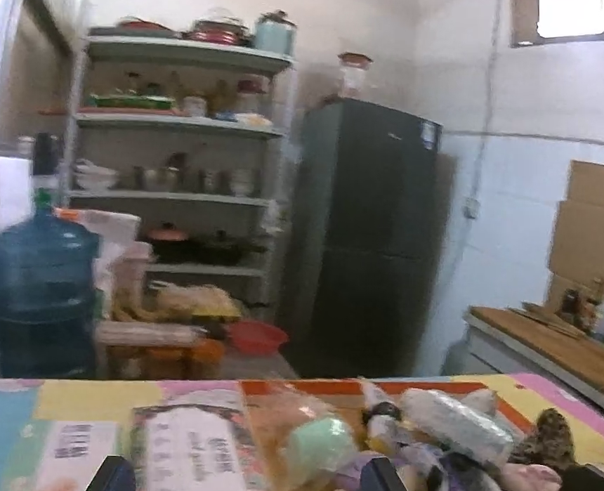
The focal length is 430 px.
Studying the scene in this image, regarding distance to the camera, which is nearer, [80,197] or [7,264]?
[7,264]

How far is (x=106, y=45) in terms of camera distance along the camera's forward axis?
174.0 centimetres

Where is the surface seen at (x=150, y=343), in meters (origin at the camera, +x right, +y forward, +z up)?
(-0.361, 0.973, -0.226)

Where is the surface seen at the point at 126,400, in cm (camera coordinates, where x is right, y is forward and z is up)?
(-17.2, 38.0, -14.7)

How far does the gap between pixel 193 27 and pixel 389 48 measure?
1266 mm

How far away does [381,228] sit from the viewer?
2.13 meters

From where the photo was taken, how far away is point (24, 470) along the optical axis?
17.0 centimetres

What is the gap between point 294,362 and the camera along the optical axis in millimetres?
2189

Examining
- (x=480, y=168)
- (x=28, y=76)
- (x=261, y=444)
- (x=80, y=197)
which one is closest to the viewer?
(x=261, y=444)

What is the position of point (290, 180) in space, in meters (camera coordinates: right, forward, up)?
(-0.059, 2.426, 0.369)

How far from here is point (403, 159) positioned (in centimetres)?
207.6

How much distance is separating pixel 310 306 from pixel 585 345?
1.28 meters

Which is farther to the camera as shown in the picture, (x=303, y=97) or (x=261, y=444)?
(x=303, y=97)

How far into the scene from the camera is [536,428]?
308 mm

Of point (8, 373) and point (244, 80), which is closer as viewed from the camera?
point (8, 373)

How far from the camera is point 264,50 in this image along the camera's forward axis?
6.512 feet

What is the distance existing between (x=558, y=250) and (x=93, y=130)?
2.23 metres

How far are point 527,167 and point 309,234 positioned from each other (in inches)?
44.34

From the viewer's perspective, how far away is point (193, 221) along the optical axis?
7.427 feet

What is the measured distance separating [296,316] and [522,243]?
119.2 cm

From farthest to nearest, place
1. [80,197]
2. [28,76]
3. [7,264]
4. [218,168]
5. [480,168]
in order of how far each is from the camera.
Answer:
[218,168]
[480,168]
[80,197]
[28,76]
[7,264]

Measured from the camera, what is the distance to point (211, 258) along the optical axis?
2126 mm

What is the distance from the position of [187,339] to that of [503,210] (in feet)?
5.33
